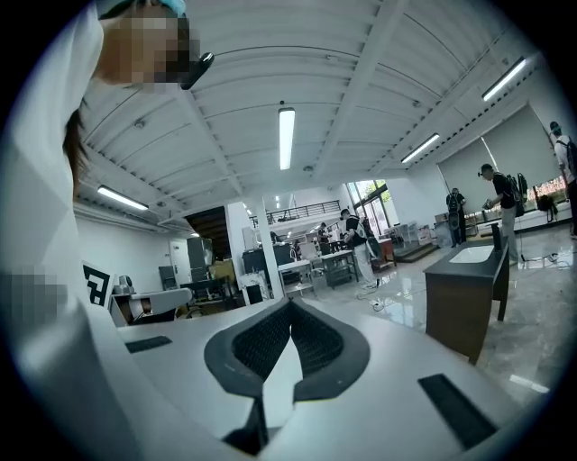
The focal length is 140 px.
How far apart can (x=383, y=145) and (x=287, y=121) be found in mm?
2632

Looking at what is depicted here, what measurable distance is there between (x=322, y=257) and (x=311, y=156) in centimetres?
234.7

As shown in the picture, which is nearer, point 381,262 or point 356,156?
point 356,156

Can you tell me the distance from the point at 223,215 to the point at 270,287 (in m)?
2.510

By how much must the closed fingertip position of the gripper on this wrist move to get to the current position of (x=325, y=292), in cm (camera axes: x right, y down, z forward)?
(78.8, 136.5, 282.6)

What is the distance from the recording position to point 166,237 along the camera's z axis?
3.830m

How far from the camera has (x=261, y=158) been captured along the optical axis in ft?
7.917

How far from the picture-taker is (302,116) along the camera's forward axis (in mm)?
1645

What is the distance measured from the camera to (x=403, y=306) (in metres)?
1.390

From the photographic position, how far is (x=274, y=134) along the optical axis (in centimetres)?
190.5

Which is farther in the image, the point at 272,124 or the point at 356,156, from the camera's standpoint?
the point at 356,156

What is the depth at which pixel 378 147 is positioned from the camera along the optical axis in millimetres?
2583

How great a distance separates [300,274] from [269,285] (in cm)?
85.8

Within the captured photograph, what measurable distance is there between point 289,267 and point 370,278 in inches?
69.58

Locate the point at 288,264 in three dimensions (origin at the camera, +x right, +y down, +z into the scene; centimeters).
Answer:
(-5.5, 80.2, 320.7)

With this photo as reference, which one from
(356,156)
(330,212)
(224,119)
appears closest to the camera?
(224,119)

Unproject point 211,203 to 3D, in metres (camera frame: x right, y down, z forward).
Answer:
(-2.065, -0.729, 3.170)

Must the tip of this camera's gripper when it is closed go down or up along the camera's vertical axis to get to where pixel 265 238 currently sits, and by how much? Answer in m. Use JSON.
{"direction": "down", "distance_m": 0.116}

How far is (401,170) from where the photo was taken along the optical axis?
388.5 cm

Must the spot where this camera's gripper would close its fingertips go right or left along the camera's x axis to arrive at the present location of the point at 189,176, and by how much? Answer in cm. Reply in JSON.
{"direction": "left", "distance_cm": 203.1}

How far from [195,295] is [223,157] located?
10.719 feet

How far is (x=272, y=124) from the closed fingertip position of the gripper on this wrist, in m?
2.301

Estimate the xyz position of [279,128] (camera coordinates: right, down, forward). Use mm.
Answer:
(-155, -1303, 1467)

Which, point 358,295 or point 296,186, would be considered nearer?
point 358,295

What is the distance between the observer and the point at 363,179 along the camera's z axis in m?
3.775

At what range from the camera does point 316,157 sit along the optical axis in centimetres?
273.1

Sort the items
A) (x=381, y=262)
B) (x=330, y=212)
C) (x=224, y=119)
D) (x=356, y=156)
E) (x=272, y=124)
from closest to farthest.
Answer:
1. (x=224, y=119)
2. (x=272, y=124)
3. (x=356, y=156)
4. (x=381, y=262)
5. (x=330, y=212)
